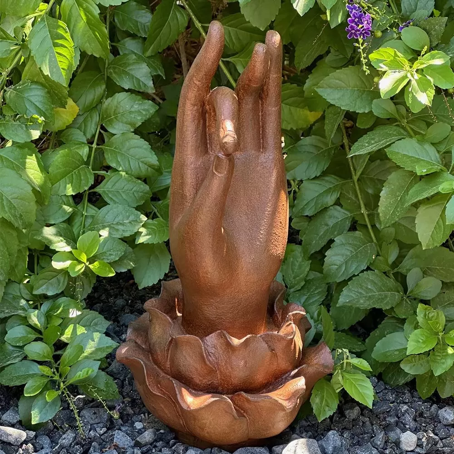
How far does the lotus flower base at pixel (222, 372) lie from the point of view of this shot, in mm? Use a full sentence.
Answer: The lotus flower base at pixel (222, 372) lies at roughly 852 mm from the camera.
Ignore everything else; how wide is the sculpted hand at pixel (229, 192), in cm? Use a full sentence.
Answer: From the image, the width of the sculpted hand at pixel (229, 192) is estimated at 10.7 cm.
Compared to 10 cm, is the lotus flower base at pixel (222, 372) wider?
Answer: yes
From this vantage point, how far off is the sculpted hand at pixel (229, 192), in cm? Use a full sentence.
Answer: In camera coordinates, the sculpted hand at pixel (229, 192) has a depth of 85.8 cm.
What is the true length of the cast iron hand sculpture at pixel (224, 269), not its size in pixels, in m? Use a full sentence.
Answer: The longest visible dimension of the cast iron hand sculpture at pixel (224, 269) is 0.393 m.
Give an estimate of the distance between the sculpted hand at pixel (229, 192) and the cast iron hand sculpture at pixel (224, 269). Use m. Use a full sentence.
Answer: The real-world distance between the sculpted hand at pixel (229, 192) and the cast iron hand sculpture at pixel (224, 269) is approximately 0.075 m.
